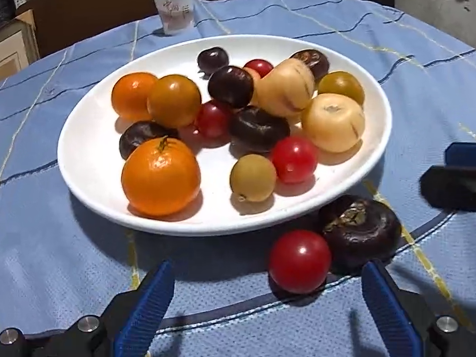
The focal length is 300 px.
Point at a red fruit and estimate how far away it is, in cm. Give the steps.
Pixel: (300, 260)
Edges: (289, 291), (309, 231)
Apparent size = sqrt((309 - 289)^2 + (291 - 231)^2) = 63 px
Real size ≈ 3.0 cm
Distance = focal length * real size / apparent size = 300 * 3.0 / 63 = 14.3 cm
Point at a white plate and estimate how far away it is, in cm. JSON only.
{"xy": [88, 148], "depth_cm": 20.2}
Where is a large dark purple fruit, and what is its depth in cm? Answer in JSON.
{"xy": [213, 59], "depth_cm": 27.8}
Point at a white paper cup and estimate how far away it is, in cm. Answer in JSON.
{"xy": [172, 0], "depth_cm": 39.8}
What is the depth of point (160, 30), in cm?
47.3
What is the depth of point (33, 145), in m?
0.249
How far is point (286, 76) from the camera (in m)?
0.173
